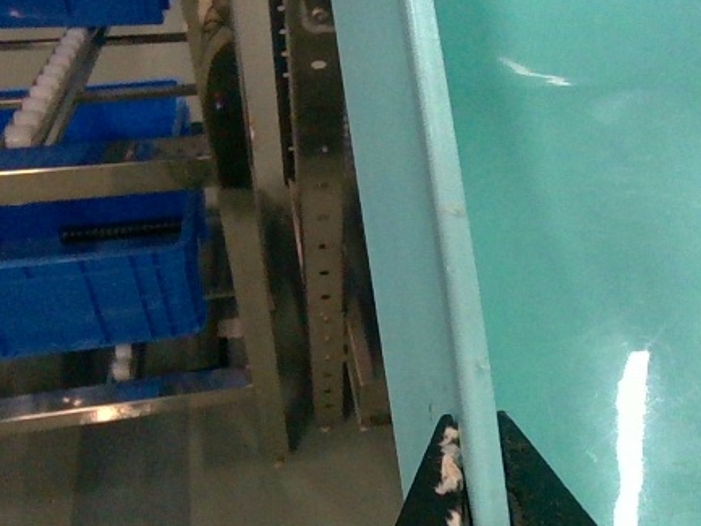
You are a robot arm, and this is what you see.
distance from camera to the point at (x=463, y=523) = 0.075 m
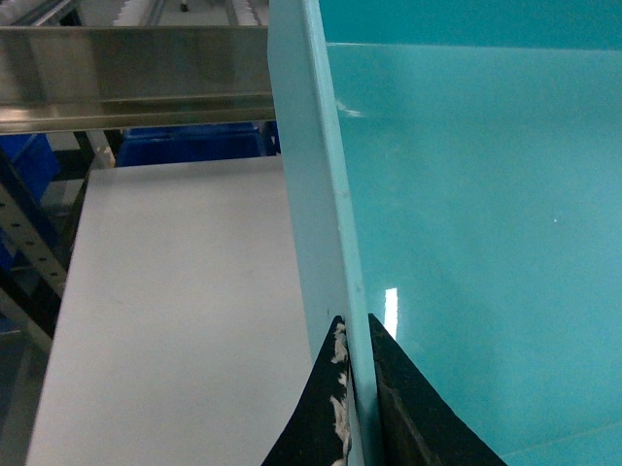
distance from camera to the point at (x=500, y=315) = 0.200 m
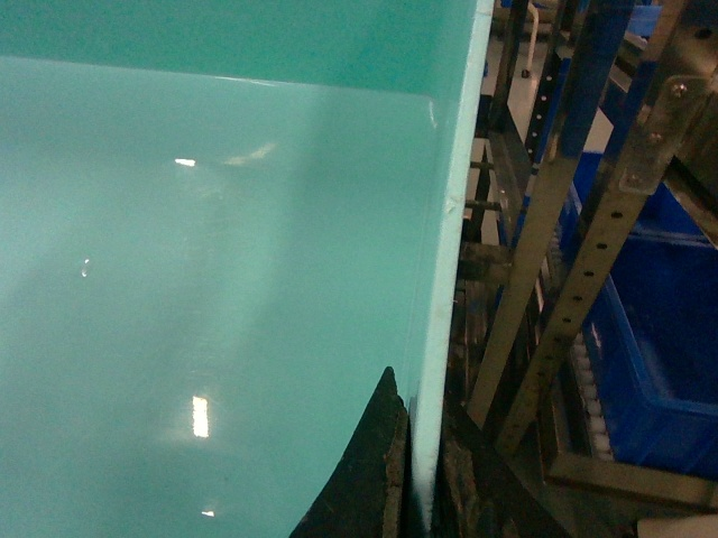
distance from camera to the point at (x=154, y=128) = 0.206 m
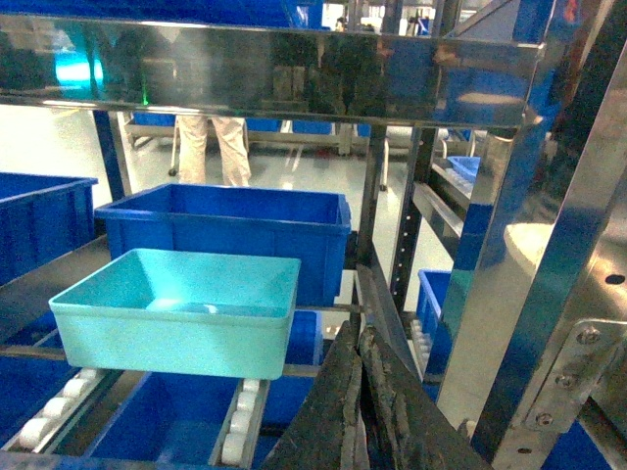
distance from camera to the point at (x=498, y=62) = 0.174 m
